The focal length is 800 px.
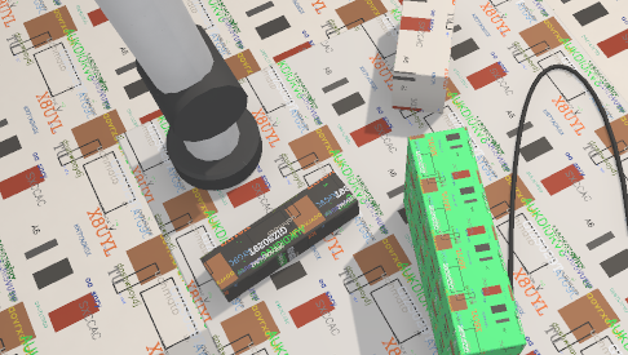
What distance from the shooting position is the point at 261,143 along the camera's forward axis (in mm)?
942

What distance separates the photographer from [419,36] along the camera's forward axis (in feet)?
2.997

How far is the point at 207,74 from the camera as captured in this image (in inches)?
30.79

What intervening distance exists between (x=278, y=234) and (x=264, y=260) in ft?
0.107

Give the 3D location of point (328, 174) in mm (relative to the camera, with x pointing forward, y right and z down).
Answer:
(890, 16, -3)

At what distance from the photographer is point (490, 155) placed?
928 mm

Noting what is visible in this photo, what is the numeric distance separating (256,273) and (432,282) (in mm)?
192

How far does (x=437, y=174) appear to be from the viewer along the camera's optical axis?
75.3 cm

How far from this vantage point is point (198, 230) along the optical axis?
0.912m

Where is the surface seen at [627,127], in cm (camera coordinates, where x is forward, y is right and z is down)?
(93.2, 36.7, -5.9)

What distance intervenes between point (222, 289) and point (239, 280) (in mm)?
20

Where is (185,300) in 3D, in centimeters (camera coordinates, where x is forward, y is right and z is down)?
(151.7, -24.2, 23.1)

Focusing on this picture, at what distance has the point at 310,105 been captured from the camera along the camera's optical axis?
0.975 metres

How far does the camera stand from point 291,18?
179.1cm

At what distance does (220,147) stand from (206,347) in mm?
683

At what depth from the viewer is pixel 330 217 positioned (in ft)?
2.845
